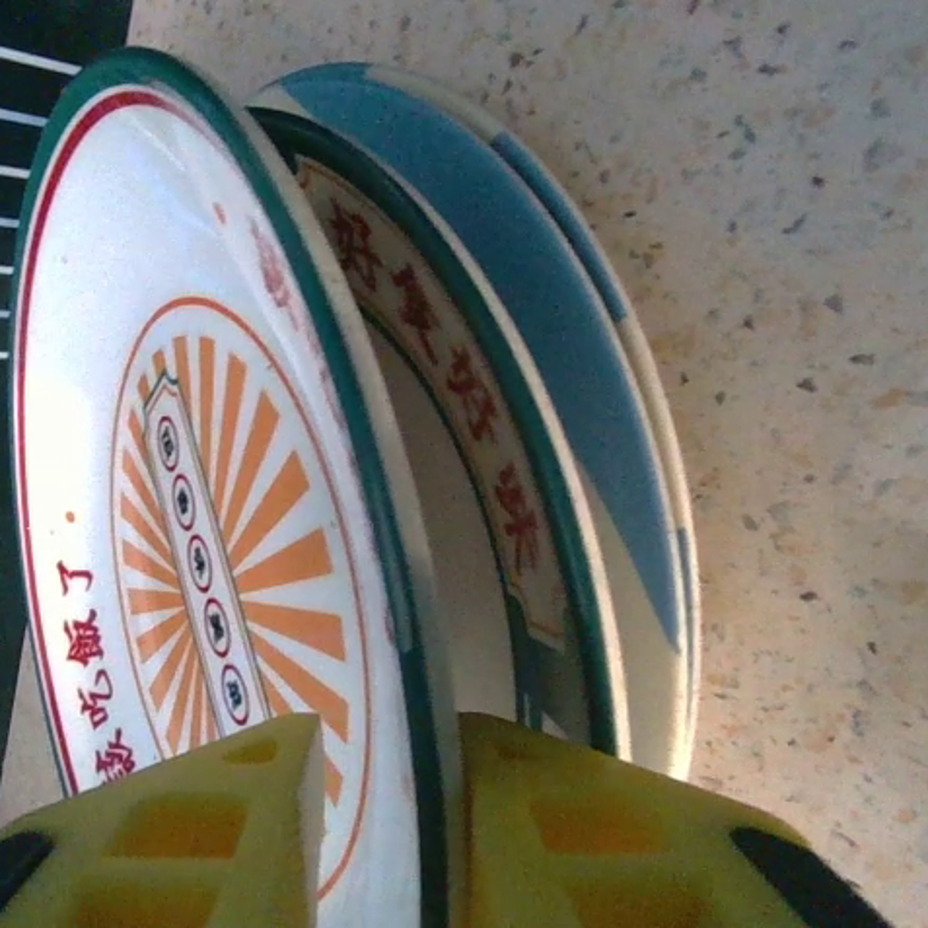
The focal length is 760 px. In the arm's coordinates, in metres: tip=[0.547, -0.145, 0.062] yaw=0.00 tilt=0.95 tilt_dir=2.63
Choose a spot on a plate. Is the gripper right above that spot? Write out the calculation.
Plate: at (226, 563)
Where the gripper would land: (608, 673)
Gap right in the picture ≈ -0.069 m
Gap up in the picture ≈ 0.012 m
Picture right, in the arm's axes = (cos(yaw), sin(yaw)) = (cos(0.00), sin(0.00)) = (1.000, 0.000)
Picture up, in the arm's axes = (-sin(yaw), cos(yaw)) = (0.000, 1.000)
Move = gap right × picture right + gap up × picture up = -0.069 × (1.000, 0.000) + 0.012 × (0.000, 1.000) = (-0.069, 0.012) m
Goal = tip + move = (0.547, -0.145) + (-0.069, 0.012) = (0.478, -0.133) m
Distance to move = √((-0.069)² + 0.012²) = 0.070 m
Lined up (within 0.02 m)? 0.070 ≥ 0.02, so no
